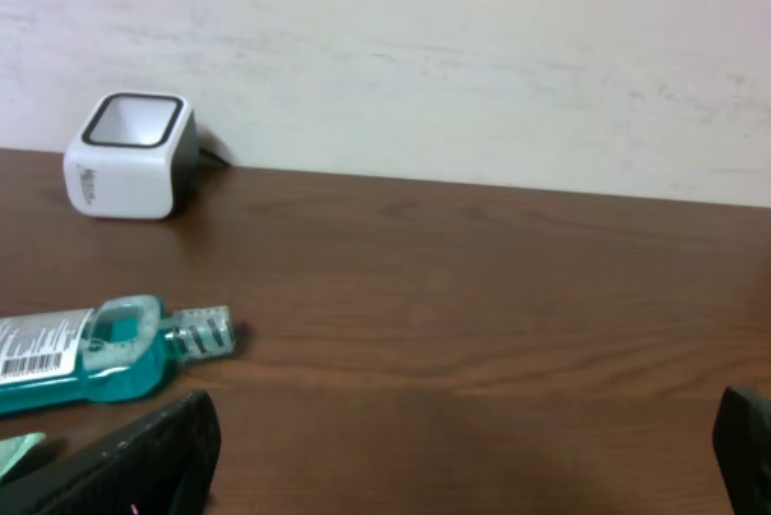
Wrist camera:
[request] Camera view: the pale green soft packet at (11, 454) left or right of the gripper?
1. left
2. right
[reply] 1
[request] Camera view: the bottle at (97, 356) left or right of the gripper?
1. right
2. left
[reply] 2
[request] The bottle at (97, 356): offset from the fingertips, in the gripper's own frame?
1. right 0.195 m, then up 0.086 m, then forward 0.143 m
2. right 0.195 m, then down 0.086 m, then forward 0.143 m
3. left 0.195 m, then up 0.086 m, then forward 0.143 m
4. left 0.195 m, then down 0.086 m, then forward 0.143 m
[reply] 4
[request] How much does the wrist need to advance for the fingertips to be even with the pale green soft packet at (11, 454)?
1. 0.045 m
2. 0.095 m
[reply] 2
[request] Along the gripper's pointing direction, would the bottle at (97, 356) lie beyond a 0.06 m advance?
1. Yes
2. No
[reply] 1
